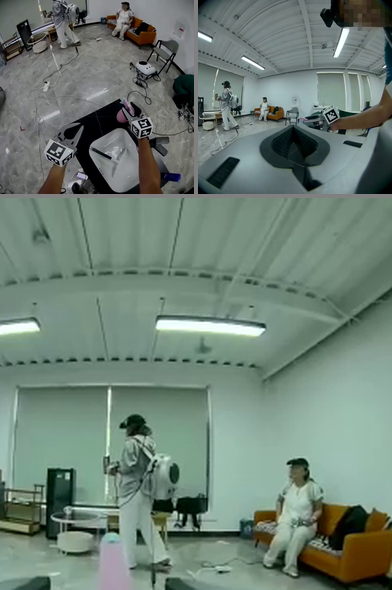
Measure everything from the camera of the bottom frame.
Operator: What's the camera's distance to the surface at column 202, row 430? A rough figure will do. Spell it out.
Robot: four hundred sixty-one centimetres
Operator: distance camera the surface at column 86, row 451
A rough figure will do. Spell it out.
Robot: three hundred ninety-one centimetres
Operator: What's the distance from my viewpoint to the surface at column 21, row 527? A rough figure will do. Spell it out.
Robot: two hundred sixty-three centimetres
